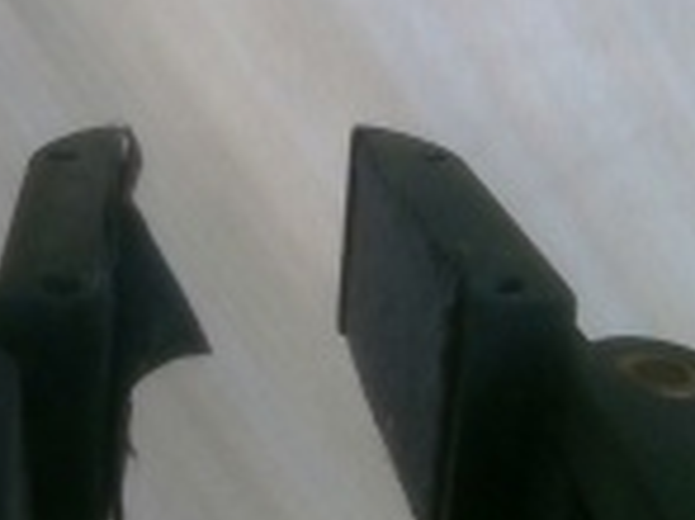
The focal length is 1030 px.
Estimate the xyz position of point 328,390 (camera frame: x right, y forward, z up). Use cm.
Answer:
(-0.4, 17.8, -2.1)

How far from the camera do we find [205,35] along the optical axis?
0.156 m

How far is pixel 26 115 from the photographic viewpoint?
15.5 cm

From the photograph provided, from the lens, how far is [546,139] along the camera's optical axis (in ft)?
0.561

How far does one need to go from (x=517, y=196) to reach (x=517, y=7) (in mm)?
30

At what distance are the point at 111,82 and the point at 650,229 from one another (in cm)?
9.0

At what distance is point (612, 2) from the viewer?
166 mm

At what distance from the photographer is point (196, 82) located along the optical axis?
15.8cm

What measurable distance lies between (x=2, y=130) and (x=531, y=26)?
0.277 ft

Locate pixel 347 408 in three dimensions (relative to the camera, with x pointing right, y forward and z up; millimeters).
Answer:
(-1, 180, -25)

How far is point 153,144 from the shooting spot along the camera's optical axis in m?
0.160

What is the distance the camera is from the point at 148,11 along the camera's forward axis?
15.4 cm

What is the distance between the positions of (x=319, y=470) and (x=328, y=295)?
3.2cm

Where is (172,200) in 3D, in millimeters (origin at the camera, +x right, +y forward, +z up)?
(-28, 164, 9)

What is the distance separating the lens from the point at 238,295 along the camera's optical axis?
0.170m

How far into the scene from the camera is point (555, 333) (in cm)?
7.8
